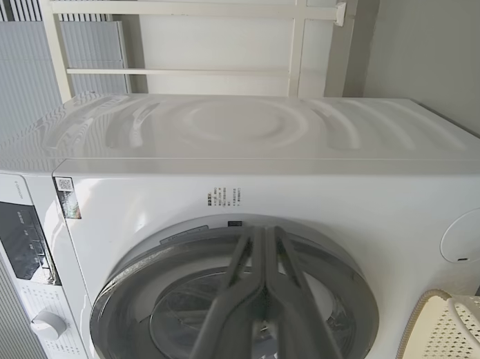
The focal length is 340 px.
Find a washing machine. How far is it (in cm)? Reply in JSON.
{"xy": [124, 191], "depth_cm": 44.3}
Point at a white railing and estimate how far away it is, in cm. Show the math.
Location: (299, 12)
Opposite edges: (42, 17), (344, 10)
Apparent span = √((344 − 42)² + (17 − 10)²) = 302 px
Physical span ≈ 93.2 cm
Distance = focal length × physical span / apparent span = 340 × 93.2 / 302 = 104.9 cm
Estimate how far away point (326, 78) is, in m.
1.241
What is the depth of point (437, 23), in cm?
75.2
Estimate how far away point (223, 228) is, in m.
0.450
